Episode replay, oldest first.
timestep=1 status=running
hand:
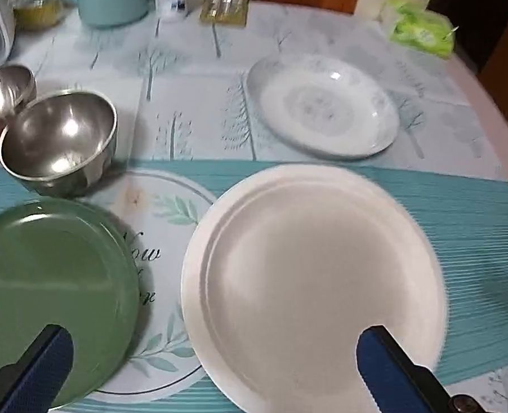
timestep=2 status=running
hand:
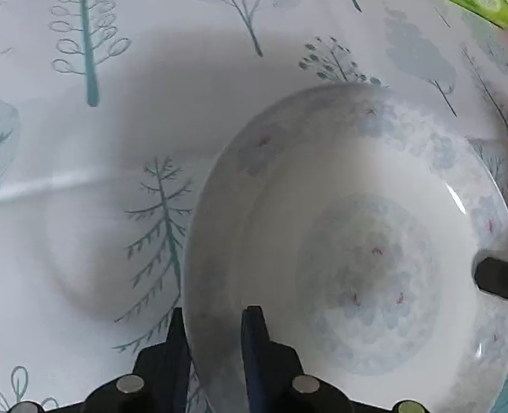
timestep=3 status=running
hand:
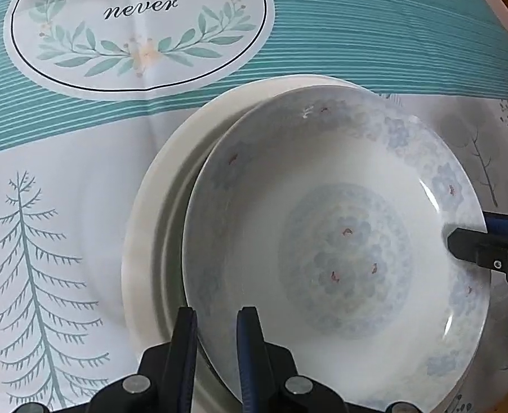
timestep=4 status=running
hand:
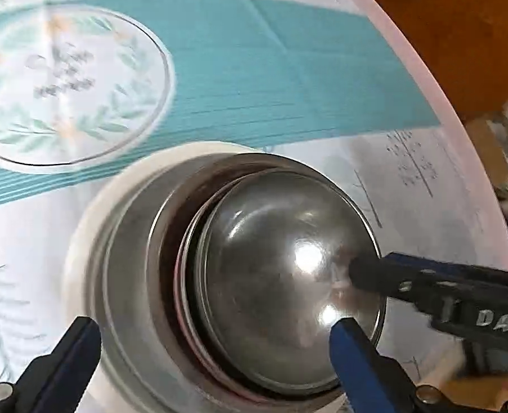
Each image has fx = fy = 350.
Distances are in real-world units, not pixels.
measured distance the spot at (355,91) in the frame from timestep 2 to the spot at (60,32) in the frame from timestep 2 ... 0.15 m.
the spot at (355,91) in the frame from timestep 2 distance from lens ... 0.15 m.
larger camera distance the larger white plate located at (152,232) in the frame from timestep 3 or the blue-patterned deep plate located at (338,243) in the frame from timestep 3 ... The blue-patterned deep plate.
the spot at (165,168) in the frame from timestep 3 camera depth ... 0.16 m.
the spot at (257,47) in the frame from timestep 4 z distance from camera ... 0.36 m.
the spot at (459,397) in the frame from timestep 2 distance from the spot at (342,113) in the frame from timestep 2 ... 0.15 m.
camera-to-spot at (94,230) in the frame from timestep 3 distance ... 0.16 m.
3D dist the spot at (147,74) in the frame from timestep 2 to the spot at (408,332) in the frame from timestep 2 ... 0.17 m.
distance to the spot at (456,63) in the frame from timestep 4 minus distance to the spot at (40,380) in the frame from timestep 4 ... 1.42 m.
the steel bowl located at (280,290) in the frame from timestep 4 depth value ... 0.16 m.
